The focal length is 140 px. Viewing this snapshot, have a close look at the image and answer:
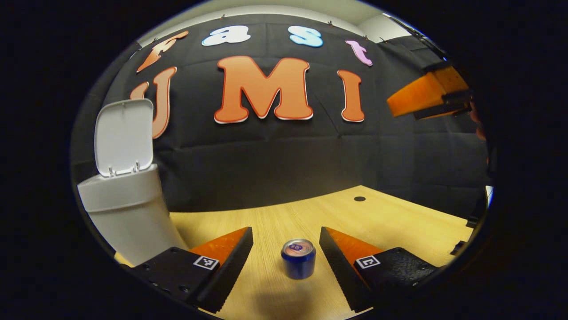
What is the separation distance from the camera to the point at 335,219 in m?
0.470

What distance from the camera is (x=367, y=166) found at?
2.356ft

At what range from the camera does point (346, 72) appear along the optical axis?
534 millimetres

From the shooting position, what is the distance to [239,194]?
0.578 meters

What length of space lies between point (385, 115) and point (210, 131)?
3.096 feet

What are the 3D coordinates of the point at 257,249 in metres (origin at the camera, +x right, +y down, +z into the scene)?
(-0.082, 0.306, 0.360)

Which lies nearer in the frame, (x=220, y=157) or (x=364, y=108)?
(x=220, y=157)

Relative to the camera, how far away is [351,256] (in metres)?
0.076

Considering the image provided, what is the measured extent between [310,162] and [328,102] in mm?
316

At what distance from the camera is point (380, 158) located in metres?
0.735

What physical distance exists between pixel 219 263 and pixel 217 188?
533mm

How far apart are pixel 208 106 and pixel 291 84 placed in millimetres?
339

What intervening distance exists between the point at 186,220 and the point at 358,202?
792mm

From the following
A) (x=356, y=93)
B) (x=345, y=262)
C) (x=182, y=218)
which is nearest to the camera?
(x=345, y=262)

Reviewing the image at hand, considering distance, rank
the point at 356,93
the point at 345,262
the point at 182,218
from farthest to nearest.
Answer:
the point at 356,93
the point at 182,218
the point at 345,262

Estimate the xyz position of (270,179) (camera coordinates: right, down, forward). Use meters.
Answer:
(-0.057, 0.081, 0.593)

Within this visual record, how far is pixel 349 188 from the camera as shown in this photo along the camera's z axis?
0.720 metres

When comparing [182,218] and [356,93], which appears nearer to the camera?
[182,218]

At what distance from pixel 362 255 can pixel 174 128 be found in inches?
25.75

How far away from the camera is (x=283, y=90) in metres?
0.490

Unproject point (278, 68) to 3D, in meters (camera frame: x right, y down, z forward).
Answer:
(-0.021, -0.435, 0.460)

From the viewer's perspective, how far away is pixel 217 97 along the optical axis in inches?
17.43

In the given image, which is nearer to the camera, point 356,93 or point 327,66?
point 327,66
